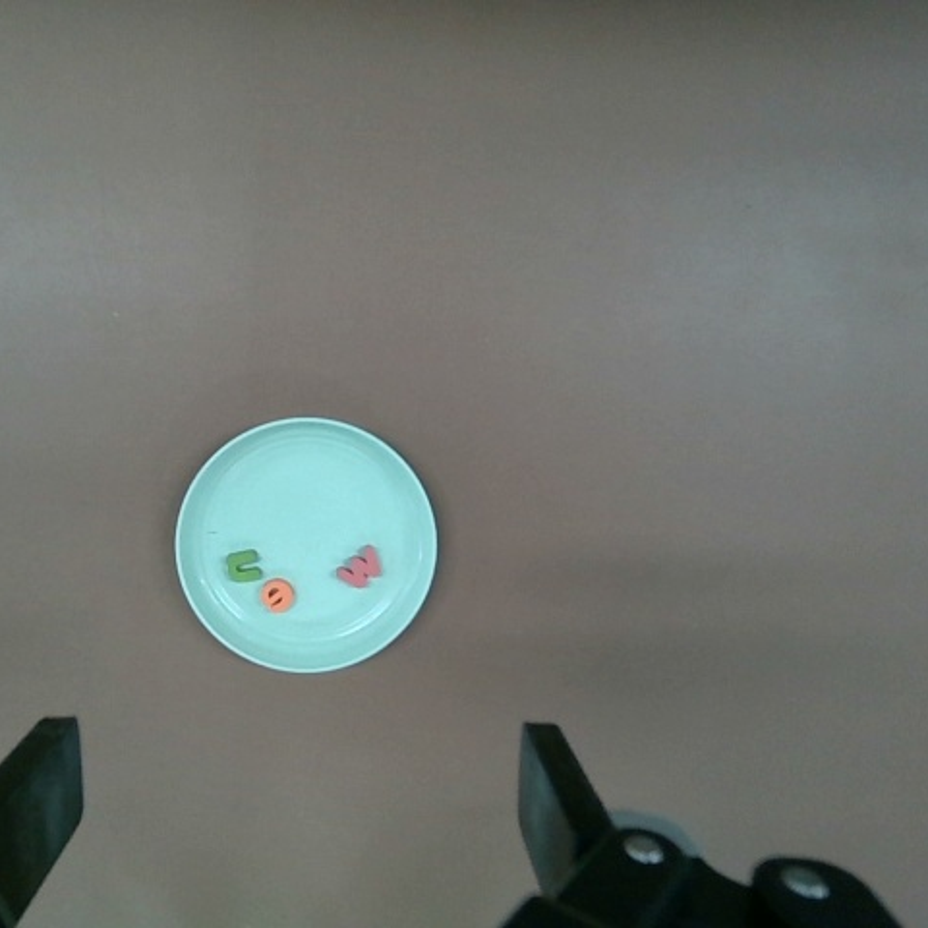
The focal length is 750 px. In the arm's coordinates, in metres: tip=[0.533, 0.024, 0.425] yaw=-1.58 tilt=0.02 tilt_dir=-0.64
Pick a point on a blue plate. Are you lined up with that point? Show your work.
Blue plate: at (302, 492)
Going straight down, the gripper lands at: (332, 488)
Error right in the image ≈ -0.023 m
Error up in the image ≈ -0.002 m
Image right, in the arm's axes = (cos(yaw), sin(yaw)) = (cos(-1.58), sin(-1.58)) = (-0.009, -1.000)
Image up, in the arm's axes = (-sin(yaw), cos(yaw)) = (1.000, -0.009)
Move = error right · image right + error up · image up = -0.023 · (-0.009, -1.000) + (-0.002) · (1.000, -0.009) = (-0.002, 0.023) m
New position = tip + move = (0.533, 0.024) + (-0.002, 0.023) = (0.531, 0.047) m
Length of the move = √((-0.002)² + 0.023²) = 0.023 m
Lined up (within 0.02 m)? 0.023 ≥ 0.02, so no
